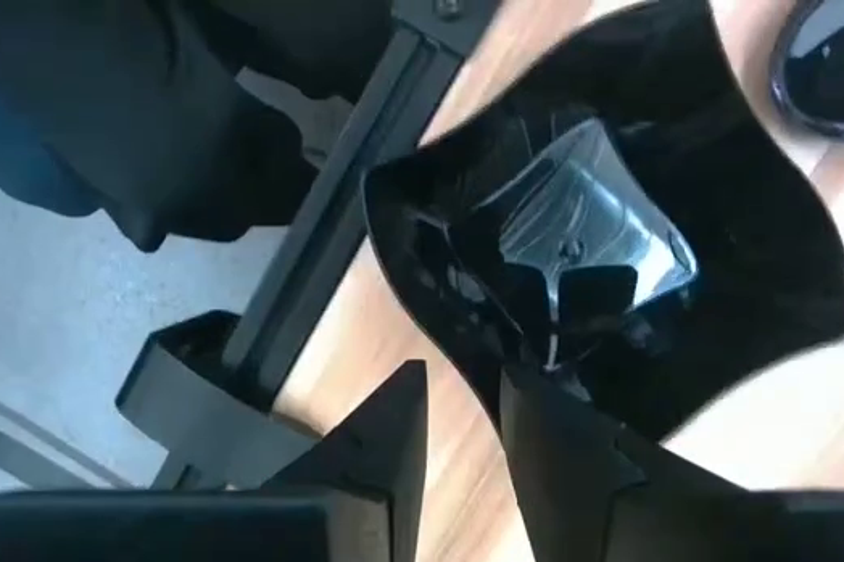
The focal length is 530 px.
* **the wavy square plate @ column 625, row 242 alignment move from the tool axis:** 4cm right, 2cm up.
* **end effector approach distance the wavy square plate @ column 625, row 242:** 3cm.
